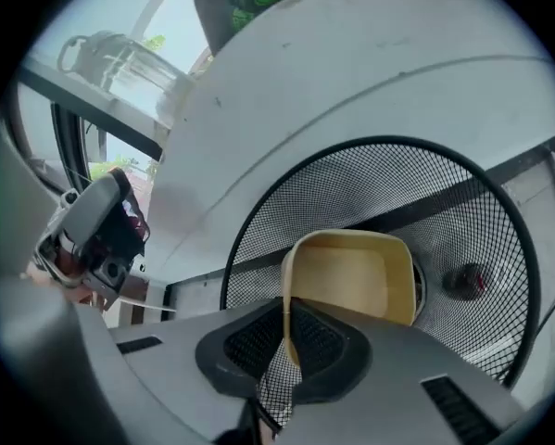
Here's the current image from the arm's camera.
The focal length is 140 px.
> Give me the depth of the spot at pixel (372, 258). Report lengths in metres. Roughly is fine.
Roughly 0.14 m.
> the tan container at (354, 273) further from lens than the spot at pixel (219, 202)
Reply YES or NO.
NO.
> which is deeper the spot at pixel (224, 201) or the spot at pixel (271, 141)
The spot at pixel (224, 201).
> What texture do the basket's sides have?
Black mesh
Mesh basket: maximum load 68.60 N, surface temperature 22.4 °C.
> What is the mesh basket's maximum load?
68.60 N
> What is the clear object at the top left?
A jar or pitcher
> Based on this photo, what's the distance between the spot at pixel (271, 141) and the tan container at (354, 273)? Report lengths in metres. Roughly is fine.
Roughly 0.17 m.
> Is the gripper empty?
No, it's holding a container
